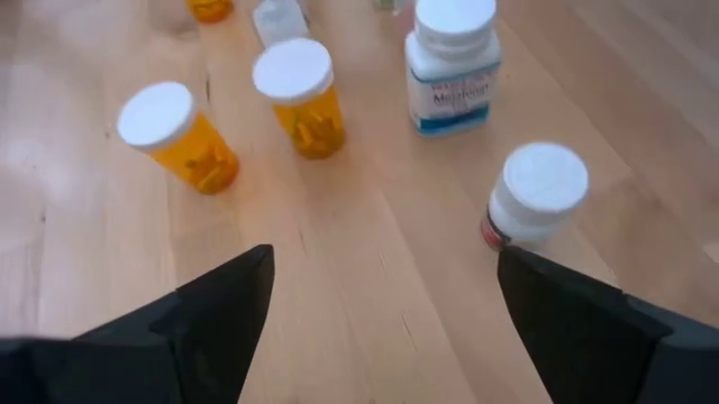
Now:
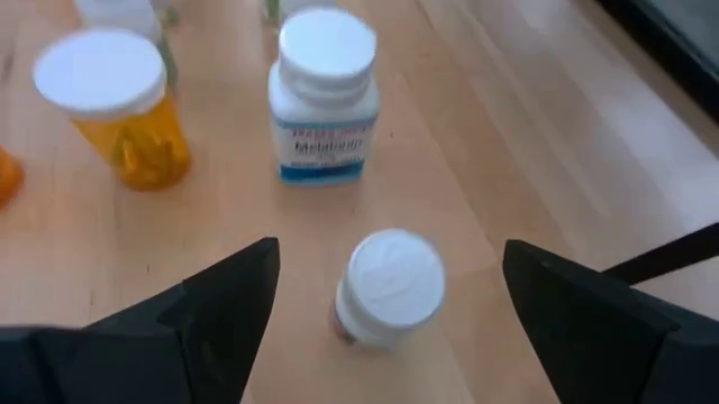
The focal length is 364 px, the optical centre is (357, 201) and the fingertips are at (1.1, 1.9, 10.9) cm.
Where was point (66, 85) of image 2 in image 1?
[274, 81]
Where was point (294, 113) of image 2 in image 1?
[432, 71]
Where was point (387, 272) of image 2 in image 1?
[537, 173]
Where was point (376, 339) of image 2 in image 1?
[531, 232]
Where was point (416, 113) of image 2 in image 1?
[530, 53]
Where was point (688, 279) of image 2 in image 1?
out of view
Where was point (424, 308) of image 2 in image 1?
[574, 194]
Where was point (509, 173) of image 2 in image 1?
[634, 87]
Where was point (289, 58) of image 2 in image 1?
[425, 24]
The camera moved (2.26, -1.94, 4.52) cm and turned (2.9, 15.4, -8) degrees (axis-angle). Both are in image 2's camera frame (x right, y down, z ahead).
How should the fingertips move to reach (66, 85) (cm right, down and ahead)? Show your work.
Same point in image 1: (274, 81)
Lens distortion: small
With the camera's turn undone = (274, 81) rotated by (-2.9, -15.4, 8) degrees = (183, 72)
Shift in x = 183 − 66 = 117 px
Pixels from centre = 183 − 357 = -174 px
Depth = (focal length × move right − pixels from centre × move ahead) ÷ shift = (364 × 2.26 − (-174) × 4.52) ÷ 117 = (822.64 − (-786.48)) ÷ 117 = 1609.12 ÷ 117 = 13.8 cm
Right of the camera ≈ -11.2 cm
Down from the camera ≈ -4.4 cm
Offset = (right, down, depth) − fingertips = (-11.2, -4.4, 13.8) − (1.1, 1.9, 10.9) = (-12.3, -6.3, 2.9) cm
Would closing now pinch that exact spot? no
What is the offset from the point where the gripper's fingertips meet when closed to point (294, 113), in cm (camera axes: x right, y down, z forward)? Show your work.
Same point in image 1: (432, 71)
Lens distortion: small
With the camera's turn undone = (432, 71) rotated by (-2.9, -15.4, 8) degrees = (348, 99)
Shift in x = 348 − 294 = 54 px
Pixels from centre = 348 − 357 = -9 px
Depth = (focal length × move right − pixels from centre × move ahead) ÷ shift = (364 × 2.26 − (-9) × 4.52) ÷ 54 = (822.64 − (-40.68)) ÷ 54 = 863.32 ÷ 54 = 16.0 cm
Right of the camera = (x − centre x) × depth ÷ focal length = (294 − 357) × 16.0 ÷ 364 = -2.8 cm
Down from the camera = (y − centre y) × depth ÷ focal length = (113 − 201) × 16.0 ÷ 364 = -3.9 cm
Offset = (right, down, depth) − fingertips = (-2.8, -3.9, 16.0) − (1.1, 1.9, 10.9) = (-3.9, -5.8, 5.1) cm
Would closing now pinch that exact spot? no
